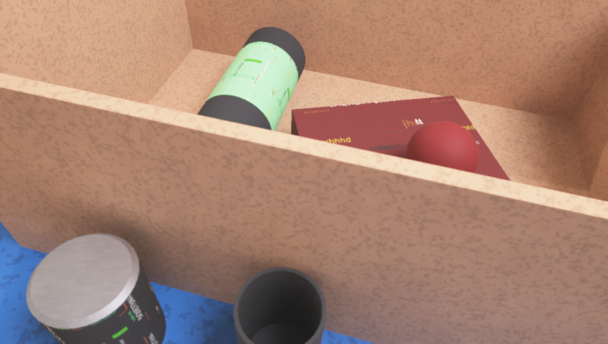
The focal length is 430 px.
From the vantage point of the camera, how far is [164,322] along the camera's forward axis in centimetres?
37.7

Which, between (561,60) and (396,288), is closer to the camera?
(396,288)

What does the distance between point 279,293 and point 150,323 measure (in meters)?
0.105

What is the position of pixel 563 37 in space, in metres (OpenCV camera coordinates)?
(0.322, -0.166, 0.530)

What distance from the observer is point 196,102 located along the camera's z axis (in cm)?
59.8

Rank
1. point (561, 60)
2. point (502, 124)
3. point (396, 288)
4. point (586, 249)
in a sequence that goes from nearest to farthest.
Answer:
point (586, 249), point (396, 288), point (561, 60), point (502, 124)

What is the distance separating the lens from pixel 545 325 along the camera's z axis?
0.294m

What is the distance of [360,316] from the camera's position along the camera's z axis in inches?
13.97

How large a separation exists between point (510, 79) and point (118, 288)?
545 mm

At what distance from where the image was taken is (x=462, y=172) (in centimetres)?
22.9

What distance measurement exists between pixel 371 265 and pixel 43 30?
1.167 ft

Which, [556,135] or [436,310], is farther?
[556,135]

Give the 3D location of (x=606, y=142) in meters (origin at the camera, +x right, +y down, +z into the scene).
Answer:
(0.354, -0.034, 0.501)

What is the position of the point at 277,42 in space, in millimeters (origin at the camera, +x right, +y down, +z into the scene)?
(-35, -167, 552)

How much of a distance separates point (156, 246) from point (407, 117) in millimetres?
311

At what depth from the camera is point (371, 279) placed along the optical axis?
30.9 cm

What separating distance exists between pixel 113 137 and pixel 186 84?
0.377 m

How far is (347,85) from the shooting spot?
2.099 ft

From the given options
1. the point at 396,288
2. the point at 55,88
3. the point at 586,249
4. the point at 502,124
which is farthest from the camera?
the point at 502,124

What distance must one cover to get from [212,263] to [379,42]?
397mm

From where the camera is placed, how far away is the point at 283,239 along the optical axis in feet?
0.986

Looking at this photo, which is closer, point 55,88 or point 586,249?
point 586,249

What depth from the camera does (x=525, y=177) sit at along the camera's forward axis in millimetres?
529
